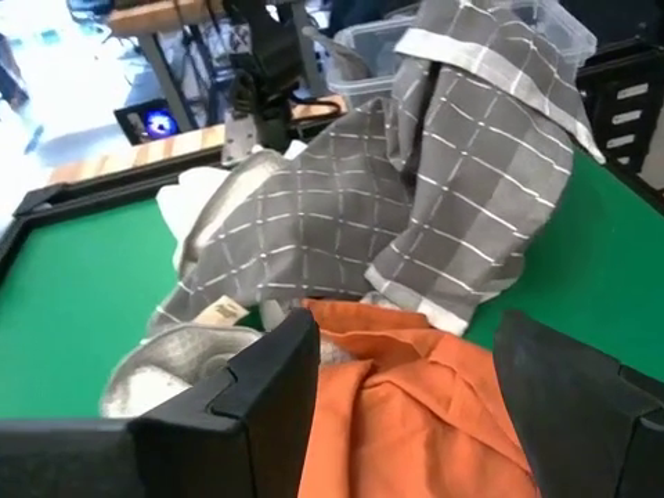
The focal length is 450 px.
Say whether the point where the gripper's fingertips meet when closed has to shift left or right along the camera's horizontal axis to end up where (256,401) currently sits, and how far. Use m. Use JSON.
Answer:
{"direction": "left", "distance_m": 0.028}

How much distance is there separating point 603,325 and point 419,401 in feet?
0.576

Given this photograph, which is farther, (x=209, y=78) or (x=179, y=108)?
(x=209, y=78)

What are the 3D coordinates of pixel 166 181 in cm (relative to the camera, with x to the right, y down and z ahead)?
(-23.1, -9.4, 64.8)

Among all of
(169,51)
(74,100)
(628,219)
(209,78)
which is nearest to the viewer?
(628,219)

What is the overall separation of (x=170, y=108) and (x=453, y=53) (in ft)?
6.351

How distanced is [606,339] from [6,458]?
0.384 meters

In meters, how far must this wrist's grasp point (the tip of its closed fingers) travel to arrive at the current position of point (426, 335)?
0.217

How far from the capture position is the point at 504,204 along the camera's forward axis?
0.298m

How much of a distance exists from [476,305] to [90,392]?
13.65 inches

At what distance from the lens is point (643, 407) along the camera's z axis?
5.7 cm

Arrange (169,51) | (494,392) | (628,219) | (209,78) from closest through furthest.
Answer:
1. (494,392)
2. (628,219)
3. (169,51)
4. (209,78)

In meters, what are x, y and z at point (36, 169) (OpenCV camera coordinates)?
(-1.827, -0.493, 2.901)

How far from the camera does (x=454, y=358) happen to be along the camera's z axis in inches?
11.63

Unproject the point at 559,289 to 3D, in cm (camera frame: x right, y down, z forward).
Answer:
(20.0, 3.6, 37.8)

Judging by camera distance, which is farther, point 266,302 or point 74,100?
point 74,100

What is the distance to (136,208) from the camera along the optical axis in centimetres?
63.0

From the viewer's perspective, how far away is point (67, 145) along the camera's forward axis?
10.160 ft

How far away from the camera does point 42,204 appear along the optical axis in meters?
0.659

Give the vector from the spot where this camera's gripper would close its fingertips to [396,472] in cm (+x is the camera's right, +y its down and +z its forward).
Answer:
(2.0, 11.1, 15.0)

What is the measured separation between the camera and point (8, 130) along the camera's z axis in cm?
351.3

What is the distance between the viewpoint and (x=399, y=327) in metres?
0.330

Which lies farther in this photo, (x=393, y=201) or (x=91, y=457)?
(x=393, y=201)

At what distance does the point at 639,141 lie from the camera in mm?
691

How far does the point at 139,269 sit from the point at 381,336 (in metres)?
0.335

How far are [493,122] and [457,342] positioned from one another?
15.1cm

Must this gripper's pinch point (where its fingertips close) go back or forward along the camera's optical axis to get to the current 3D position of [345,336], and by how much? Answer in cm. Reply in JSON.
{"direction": "forward", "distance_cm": 20.8}
